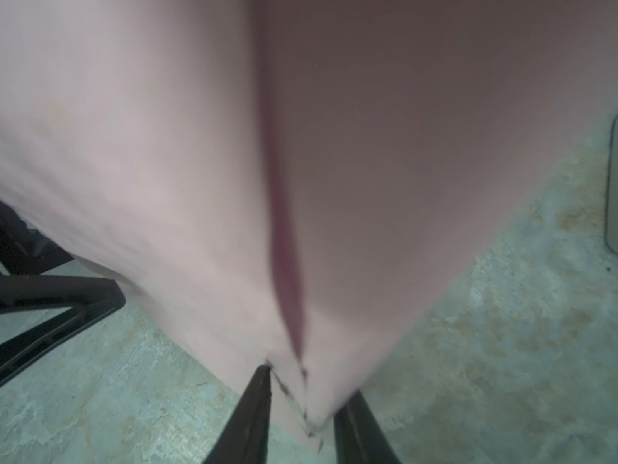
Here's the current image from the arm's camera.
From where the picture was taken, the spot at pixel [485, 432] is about 0.14 m away.
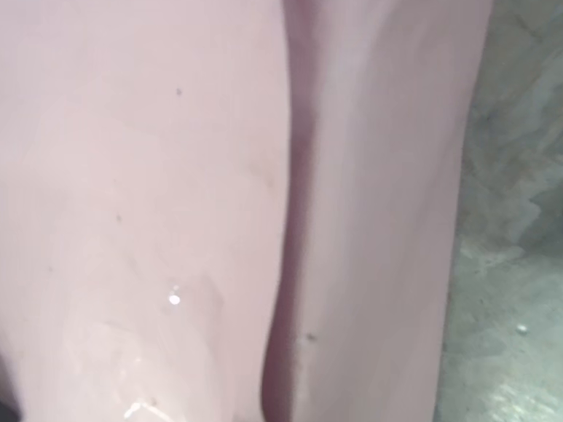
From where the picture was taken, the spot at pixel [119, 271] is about 0.09 m away.
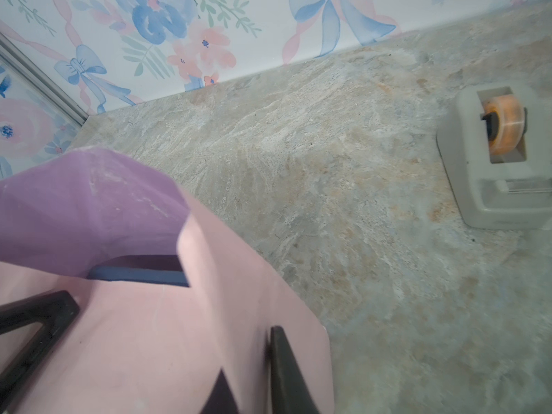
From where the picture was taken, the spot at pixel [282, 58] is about 0.45 m away.
